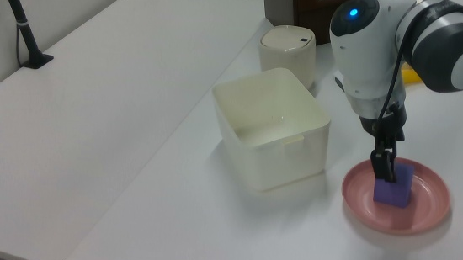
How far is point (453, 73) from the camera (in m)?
0.647
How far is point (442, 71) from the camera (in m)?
0.651
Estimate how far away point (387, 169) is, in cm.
83.9
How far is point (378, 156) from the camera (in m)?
0.826
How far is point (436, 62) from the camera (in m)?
0.649
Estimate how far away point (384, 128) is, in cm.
81.3
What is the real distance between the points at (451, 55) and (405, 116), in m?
0.204
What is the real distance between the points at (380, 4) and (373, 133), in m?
0.233
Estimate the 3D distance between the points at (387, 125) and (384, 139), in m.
0.033
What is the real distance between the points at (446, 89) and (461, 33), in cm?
7.8
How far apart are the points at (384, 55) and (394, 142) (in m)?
0.204
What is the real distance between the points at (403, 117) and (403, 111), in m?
0.010
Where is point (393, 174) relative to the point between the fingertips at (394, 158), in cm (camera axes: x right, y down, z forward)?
-1.3, 2.4, -4.7
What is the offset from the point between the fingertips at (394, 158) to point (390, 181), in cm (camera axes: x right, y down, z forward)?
-1.7, 3.6, -4.0
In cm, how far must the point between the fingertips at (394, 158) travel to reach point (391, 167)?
7.3
